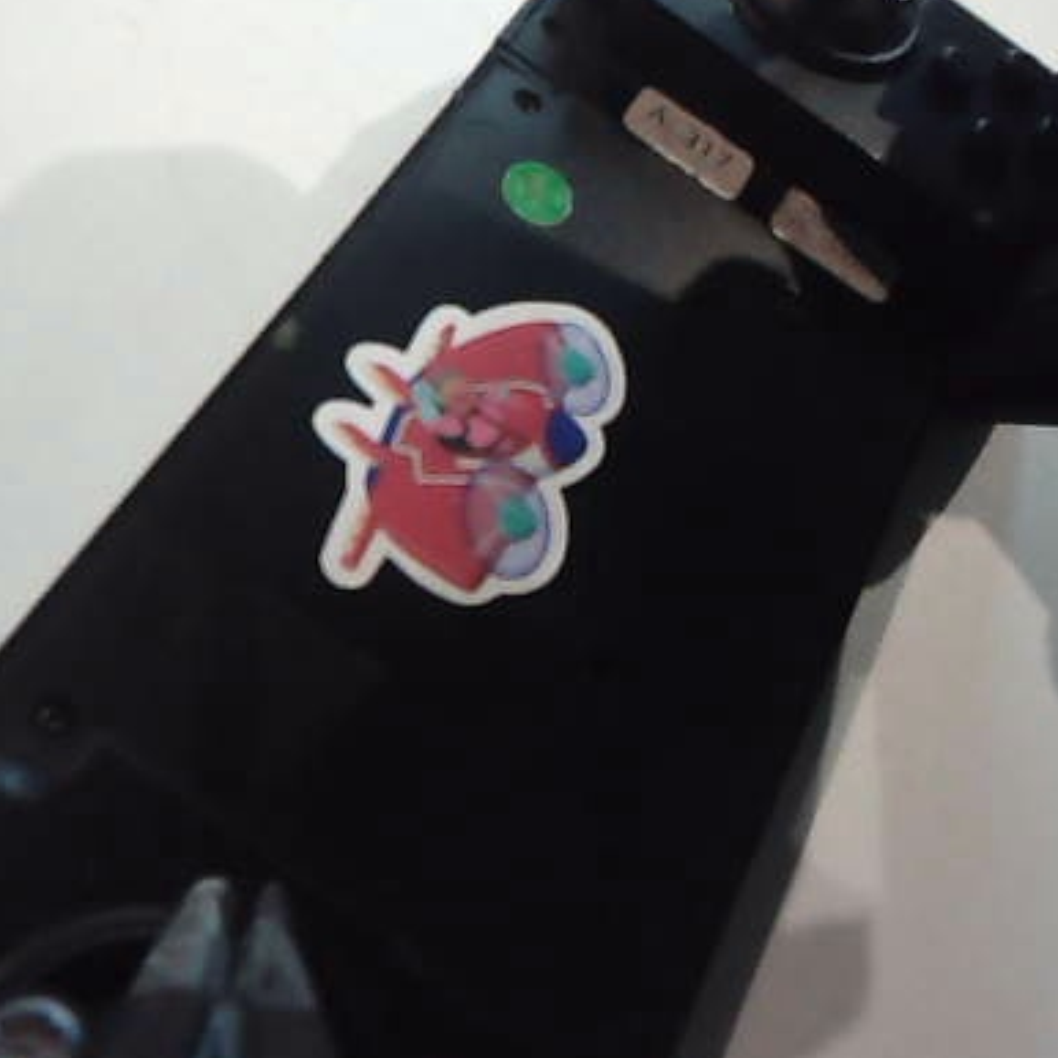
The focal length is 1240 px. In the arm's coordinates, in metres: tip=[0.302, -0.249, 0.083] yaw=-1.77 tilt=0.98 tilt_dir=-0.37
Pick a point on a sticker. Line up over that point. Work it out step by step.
Sticker: at (483, 415)
Spot straight below the gripper: (154, 978)
Gap right in the image ~ 0.032 m
Gap up in the image ~ 0.065 m
Image right, in the arm's axes = (cos(yaw), sin(yaw)) = (cos(-1.77), sin(-1.77)) = (-0.198, -0.980)
Image up, in the arm's axes = (-sin(yaw), cos(yaw)) = (0.980, -0.198)
Move = gap right * image right + gap up * image up = 0.032 * (-0.198, -0.980) + 0.065 * (0.980, -0.198) = (0.057, -0.044) m
New position = tip + move = (0.302, -0.249) + (0.057, -0.044) = (0.359, -0.293) m
Distance to move = sqrt(0.057**2 + (-0.044)**2) = 0.072 m
Lined up already (within 0.02 m)? 0.072 >= 0.02, so no
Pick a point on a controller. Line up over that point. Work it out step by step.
Controller: at (448, 645)
Spot straight below the gripper: (154, 978)
Gap right in the image ~ 0.027 m
Gap up in the image ~ 0.034 m
Image right, in the arm's axes = (cos(yaw), sin(yaw)) = (cos(-1.77), sin(-1.77)) = (-0.198, -0.980)
Image up, in the arm's axes = (-sin(yaw), cos(yaw)) = (0.980, -0.198)
Move = gap right * image right + gap up * image up = 0.027 * (-0.198, -0.980) + 0.034 * (0.980, -0.198) = (0.028, -0.033) m
New position = tip + move = (0.302, -0.249) + (0.028, -0.033) = (0.330, -0.282) m
Distance to move = sqrt(0.028**2 + (-0.033)**2) = 0.043 m
Lined up already (within 0.02 m)? 0.043 >= 0.02, so no
